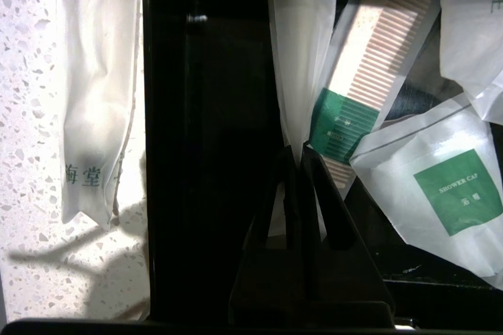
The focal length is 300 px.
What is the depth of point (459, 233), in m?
0.119
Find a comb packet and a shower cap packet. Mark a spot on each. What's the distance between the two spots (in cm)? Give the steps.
Comb packet: pixel (369, 79), depth ≈ 13.5 cm
Shower cap packet: pixel (452, 195), depth ≈ 12.1 cm
Difference across the image ≈ 5.9 cm
Depth difference = 13.5 - 12.1 = 1.4 cm
Total distance = √(difference across the image² + depth difference²) = √(5.9² + 1.4²) = 6.1 cm
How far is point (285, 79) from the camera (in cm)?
13.8
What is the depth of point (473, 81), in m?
0.114
